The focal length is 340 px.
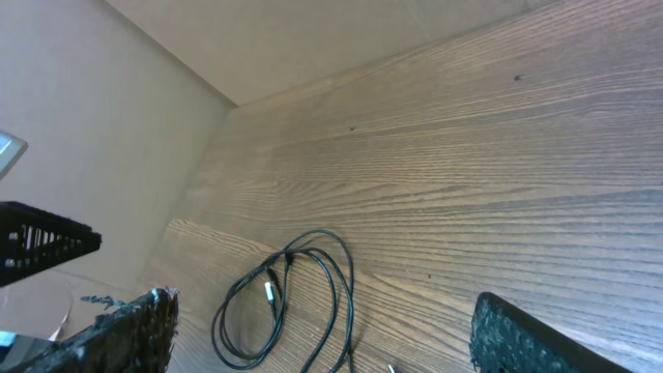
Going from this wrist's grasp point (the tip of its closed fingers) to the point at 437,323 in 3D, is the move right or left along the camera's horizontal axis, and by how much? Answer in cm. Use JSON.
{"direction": "right", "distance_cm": 10.5}

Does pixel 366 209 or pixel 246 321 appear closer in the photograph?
pixel 366 209

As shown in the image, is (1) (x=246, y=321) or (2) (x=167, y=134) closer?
(1) (x=246, y=321)

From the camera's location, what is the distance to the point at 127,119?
905 millimetres

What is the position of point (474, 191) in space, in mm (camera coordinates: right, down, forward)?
(158, 7, 362)

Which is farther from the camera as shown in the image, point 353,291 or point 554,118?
point 353,291

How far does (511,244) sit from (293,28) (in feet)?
1.749

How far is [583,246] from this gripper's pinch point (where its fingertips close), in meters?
0.274

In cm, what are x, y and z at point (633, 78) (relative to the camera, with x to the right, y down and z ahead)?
(28.1, -9.8, 30.8)

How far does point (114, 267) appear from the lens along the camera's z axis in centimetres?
88.4

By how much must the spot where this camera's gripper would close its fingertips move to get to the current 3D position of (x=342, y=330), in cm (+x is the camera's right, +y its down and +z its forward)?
(1.6, 13.5, 29.6)

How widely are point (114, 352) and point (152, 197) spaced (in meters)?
0.994

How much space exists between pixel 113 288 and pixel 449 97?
0.933 metres

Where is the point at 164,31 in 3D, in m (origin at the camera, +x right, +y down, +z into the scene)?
(-0.409, -0.381, 0.830)

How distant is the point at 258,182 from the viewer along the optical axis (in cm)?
70.9

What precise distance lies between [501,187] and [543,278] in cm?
9.9

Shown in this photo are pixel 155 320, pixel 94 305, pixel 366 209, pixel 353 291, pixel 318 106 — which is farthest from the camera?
pixel 94 305

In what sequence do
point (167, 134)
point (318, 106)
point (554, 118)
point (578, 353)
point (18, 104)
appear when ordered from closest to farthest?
point (578, 353) → point (554, 118) → point (318, 106) → point (18, 104) → point (167, 134)

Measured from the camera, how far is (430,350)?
314mm

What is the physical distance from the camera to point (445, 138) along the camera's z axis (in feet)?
1.390

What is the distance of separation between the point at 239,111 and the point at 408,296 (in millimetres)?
813

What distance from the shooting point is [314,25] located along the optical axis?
607 millimetres

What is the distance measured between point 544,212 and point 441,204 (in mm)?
103

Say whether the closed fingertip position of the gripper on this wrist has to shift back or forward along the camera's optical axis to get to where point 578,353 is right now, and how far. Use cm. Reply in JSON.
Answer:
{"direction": "back", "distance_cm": 3.4}

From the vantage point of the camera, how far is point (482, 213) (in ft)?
1.127

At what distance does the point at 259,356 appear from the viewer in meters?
0.457

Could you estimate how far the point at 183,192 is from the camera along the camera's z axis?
1001 mm
